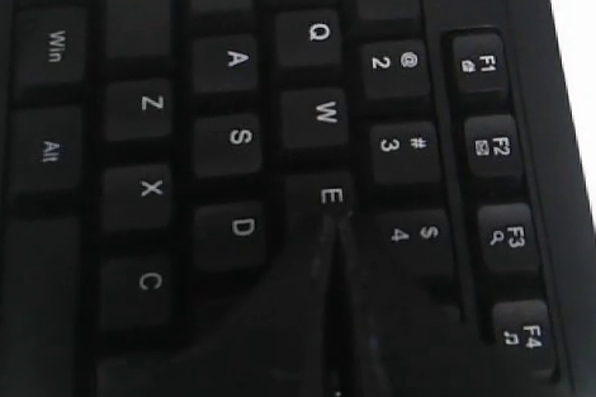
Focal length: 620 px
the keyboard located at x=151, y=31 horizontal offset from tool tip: 41 mm left
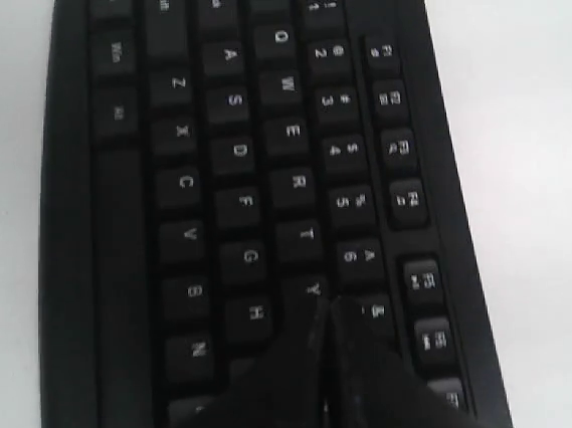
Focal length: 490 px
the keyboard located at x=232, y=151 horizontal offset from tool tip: 31 mm left
